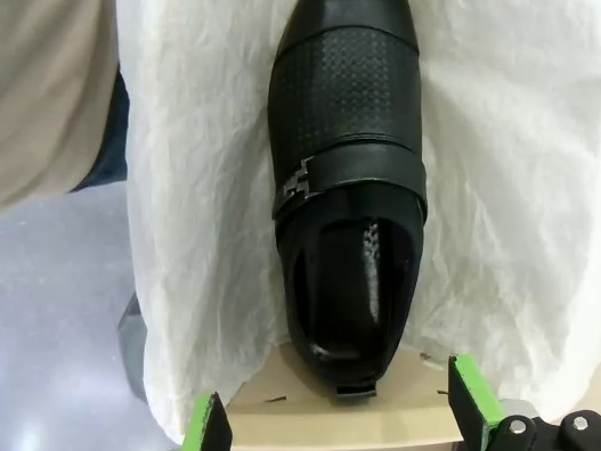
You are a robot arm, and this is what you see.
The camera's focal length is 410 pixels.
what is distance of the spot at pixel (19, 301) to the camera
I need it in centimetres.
about 121.1 centimetres
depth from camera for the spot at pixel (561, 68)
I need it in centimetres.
about 16.2 centimetres
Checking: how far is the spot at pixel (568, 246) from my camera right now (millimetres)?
about 179 millimetres
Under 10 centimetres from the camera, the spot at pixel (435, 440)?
no
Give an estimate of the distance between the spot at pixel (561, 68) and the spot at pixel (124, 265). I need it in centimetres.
about 123.9 centimetres
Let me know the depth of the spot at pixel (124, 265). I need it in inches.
about 46.8 inches
